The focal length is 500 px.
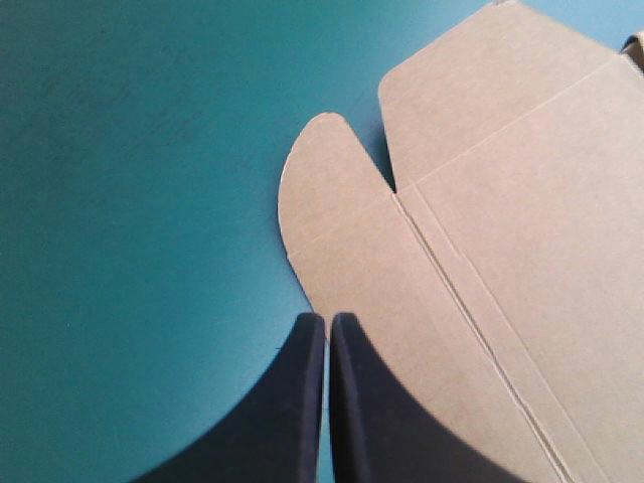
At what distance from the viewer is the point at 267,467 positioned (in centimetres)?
6.1

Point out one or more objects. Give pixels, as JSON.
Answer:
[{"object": "box", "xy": [473, 200]}]

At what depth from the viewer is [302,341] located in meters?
0.101

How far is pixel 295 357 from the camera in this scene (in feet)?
0.311

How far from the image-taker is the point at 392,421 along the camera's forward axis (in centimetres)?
7.5

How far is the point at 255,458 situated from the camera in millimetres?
64

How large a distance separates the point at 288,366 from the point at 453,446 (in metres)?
0.033

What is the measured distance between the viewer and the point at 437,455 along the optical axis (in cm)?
6.6

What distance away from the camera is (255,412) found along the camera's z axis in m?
0.077

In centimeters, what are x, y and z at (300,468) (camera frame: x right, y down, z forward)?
(-0.3, 3.1, 6.1)

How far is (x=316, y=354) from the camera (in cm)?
9.8

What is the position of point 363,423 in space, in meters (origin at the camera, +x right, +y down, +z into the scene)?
(0.006, 0.030, 0.074)
